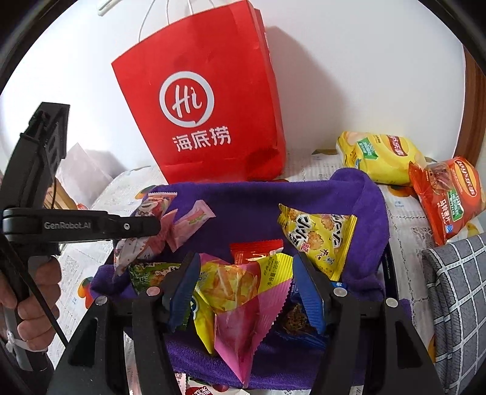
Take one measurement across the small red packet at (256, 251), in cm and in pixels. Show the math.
Real span ≈ 5.1 cm
Opposite edges: (231, 254), (282, 249)
Span in pixels = sqrt((282 - 231)^2 + (254 - 249)^2) = 51 px
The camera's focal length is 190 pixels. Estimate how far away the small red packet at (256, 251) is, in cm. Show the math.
Distance from the camera = focal length * real span / span in pixels = 190 * 5.1 / 51 = 19.0 cm
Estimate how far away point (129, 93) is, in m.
0.210
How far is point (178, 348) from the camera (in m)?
0.109
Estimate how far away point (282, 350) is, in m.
0.118
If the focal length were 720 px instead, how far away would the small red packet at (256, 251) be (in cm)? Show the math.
Distance from the camera = focal length * real span / span in pixels = 720 * 5.1 / 51 = 72.0 cm
